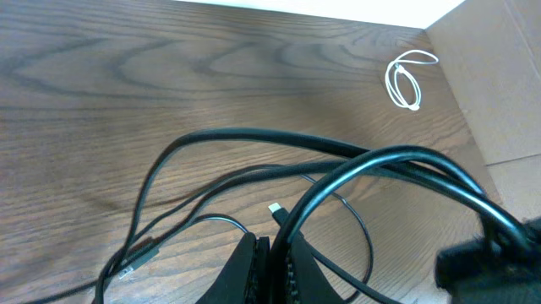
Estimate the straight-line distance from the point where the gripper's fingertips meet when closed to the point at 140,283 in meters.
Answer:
0.229

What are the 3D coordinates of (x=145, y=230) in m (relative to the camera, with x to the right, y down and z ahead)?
(-0.129, 0.080, 0.278)

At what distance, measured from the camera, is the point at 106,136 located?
0.285 metres

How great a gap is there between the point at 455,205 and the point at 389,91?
28.2 centimetres

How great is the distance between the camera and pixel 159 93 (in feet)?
1.077

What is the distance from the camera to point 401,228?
0.474 meters

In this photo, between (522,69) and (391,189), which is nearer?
(391,189)

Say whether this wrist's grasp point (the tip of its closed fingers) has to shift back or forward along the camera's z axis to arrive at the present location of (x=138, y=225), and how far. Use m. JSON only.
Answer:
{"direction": "forward", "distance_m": 0.181}

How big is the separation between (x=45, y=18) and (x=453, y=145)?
0.783m

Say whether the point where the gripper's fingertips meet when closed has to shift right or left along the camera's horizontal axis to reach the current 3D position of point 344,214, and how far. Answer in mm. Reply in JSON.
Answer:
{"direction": "right", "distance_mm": 111}

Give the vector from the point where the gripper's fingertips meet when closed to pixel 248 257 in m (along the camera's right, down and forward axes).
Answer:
(-0.005, -0.005, -0.021)

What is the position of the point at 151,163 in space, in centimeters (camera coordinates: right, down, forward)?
(-13.3, 1.2, 30.1)

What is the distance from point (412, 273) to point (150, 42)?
529 mm

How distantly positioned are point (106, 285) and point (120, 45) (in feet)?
0.852

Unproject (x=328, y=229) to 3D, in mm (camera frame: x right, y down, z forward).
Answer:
(80, 111, 395)

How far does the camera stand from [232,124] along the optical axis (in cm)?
36.7

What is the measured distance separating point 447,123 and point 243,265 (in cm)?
75.5

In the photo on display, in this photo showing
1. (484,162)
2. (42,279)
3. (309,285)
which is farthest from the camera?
(484,162)

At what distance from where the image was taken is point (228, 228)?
323mm

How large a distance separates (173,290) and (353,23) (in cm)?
59.7

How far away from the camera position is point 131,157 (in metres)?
0.292

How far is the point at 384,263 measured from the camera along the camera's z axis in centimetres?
43.1

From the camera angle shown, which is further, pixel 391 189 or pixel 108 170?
pixel 391 189

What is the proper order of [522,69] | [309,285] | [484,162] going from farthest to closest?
[484,162]
[522,69]
[309,285]

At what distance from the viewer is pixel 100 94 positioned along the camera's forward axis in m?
0.294

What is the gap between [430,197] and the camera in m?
0.547
